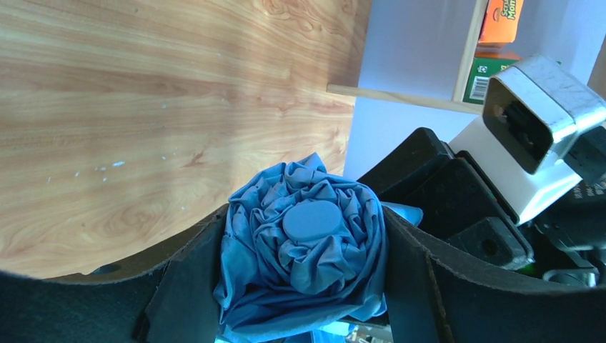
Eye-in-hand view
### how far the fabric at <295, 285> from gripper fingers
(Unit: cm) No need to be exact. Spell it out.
Five centimetres.

